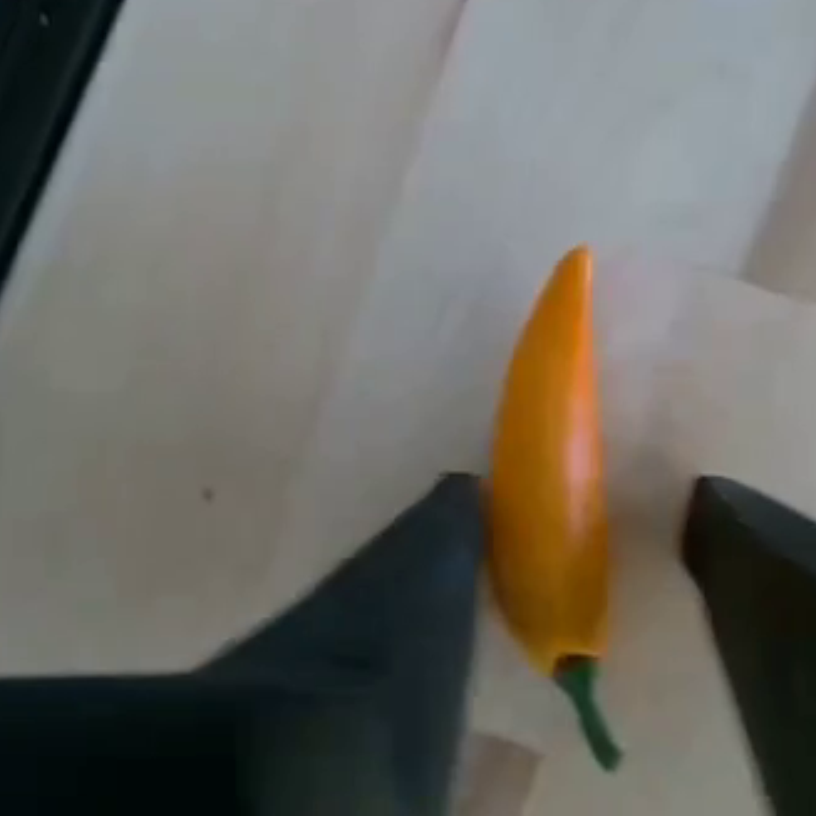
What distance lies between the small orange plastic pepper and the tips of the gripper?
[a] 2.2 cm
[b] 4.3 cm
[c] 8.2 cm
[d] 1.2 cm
[a] 2.2 cm
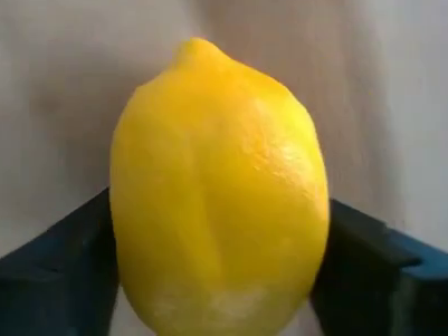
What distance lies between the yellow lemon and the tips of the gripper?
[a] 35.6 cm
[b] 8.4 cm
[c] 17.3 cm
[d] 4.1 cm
[d] 4.1 cm
